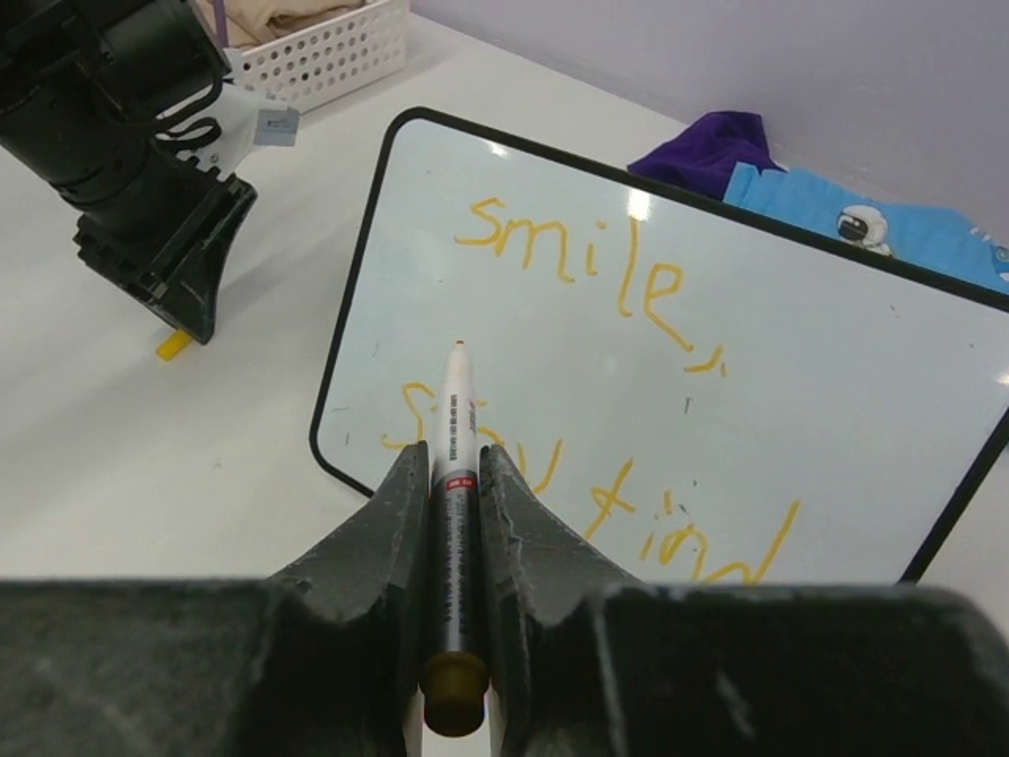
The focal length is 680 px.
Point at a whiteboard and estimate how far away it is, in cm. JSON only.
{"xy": [757, 390], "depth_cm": 28.3}
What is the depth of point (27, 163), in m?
0.338
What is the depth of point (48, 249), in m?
0.555
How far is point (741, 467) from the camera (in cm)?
29.1
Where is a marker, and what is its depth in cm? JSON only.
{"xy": [454, 674], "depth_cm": 9.0}
